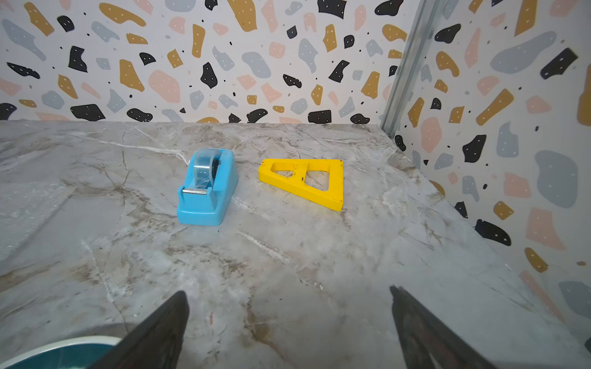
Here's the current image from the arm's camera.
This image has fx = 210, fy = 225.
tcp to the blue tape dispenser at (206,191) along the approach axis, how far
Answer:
Around 13.3 centimeters
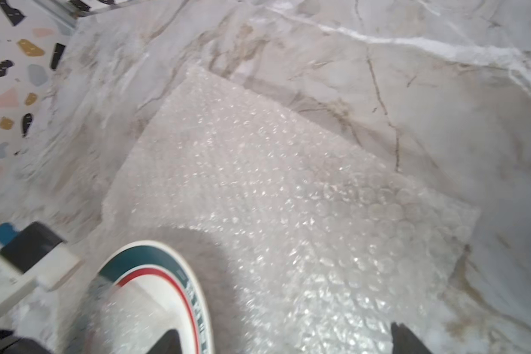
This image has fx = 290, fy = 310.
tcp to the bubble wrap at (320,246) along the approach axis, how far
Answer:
Around 9.2 centimeters
